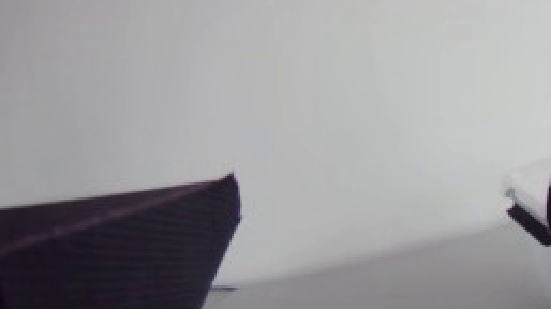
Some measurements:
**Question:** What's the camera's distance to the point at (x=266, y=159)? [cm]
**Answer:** Roughly 82.6 centimetres from the viewpoint.

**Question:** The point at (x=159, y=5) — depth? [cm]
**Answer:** Looks like 80.8 centimetres.

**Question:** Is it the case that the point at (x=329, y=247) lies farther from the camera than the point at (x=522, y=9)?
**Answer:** yes

